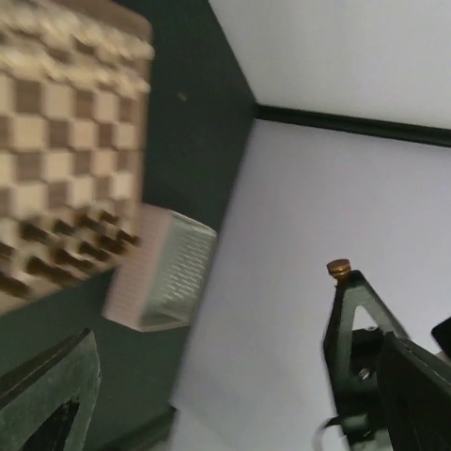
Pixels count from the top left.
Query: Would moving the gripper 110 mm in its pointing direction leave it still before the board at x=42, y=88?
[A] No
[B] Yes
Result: B
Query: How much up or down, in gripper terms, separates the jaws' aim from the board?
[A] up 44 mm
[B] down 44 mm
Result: A
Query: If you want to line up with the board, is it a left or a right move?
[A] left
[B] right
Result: A
